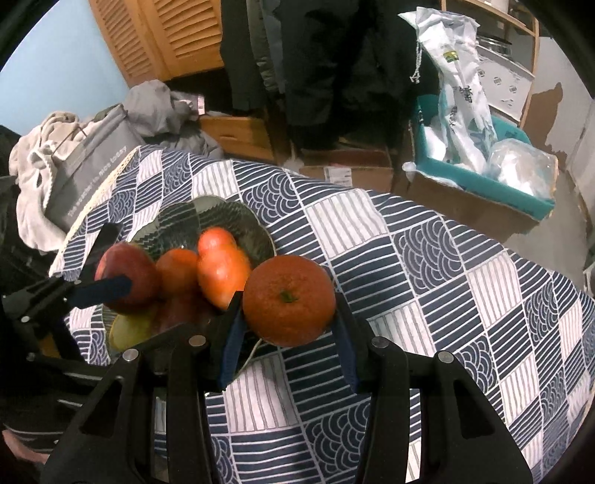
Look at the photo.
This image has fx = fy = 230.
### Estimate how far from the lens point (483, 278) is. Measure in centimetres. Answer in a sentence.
The distance from the camera to point (483, 278) is 18.7 centimetres.

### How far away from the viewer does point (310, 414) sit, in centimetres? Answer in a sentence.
Point (310, 414) has a depth from the camera of 15.6 centimetres.

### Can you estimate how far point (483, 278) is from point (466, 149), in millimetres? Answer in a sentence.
The distance of point (466, 149) from point (483, 278) is about 285 millimetres.

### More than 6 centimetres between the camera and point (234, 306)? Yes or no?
yes

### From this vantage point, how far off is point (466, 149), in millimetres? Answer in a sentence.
Point (466, 149) has a depth from the camera of 318 millimetres.

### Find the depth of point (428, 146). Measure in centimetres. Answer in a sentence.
The depth of point (428, 146) is 37.5 centimetres.

